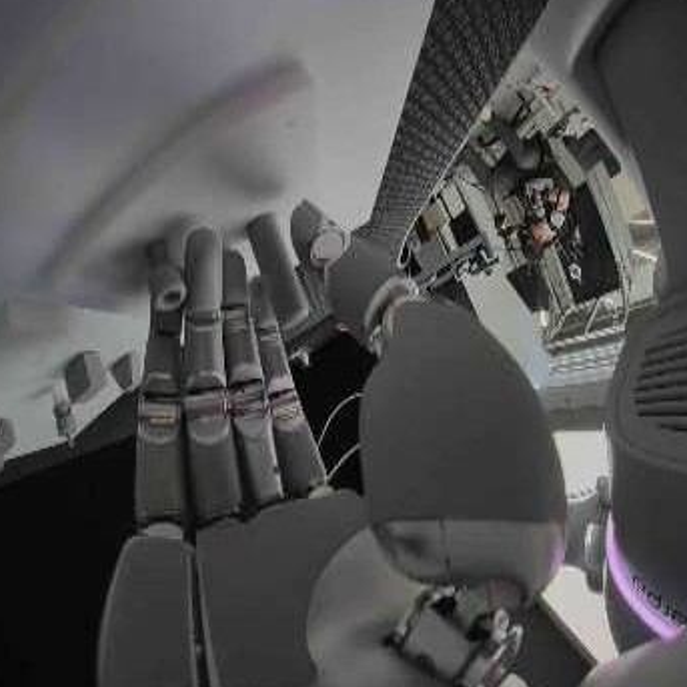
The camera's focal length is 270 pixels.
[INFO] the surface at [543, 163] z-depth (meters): 1.8
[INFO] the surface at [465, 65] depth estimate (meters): 0.1
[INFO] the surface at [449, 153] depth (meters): 0.2
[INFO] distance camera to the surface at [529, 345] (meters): 3.0
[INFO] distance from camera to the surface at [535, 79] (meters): 1.4
